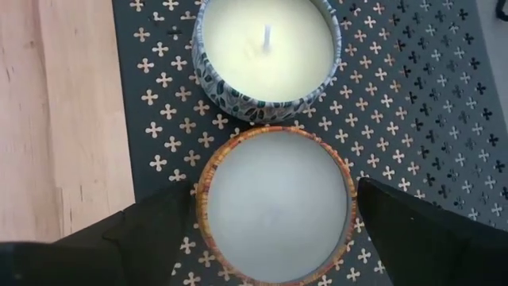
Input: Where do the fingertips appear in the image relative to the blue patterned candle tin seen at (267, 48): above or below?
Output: The fingertips appear below the blue patterned candle tin seen at (267, 48) in the image.
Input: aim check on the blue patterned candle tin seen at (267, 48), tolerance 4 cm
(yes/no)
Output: no
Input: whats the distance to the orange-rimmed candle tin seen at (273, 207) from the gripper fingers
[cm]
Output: The gap is 1.3 cm.
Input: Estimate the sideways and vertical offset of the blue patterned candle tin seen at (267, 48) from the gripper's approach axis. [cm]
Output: Move the gripper 0.4 cm to the left and 5.6 cm up.
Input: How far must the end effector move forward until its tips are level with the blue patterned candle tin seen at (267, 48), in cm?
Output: It's 1.6 cm.
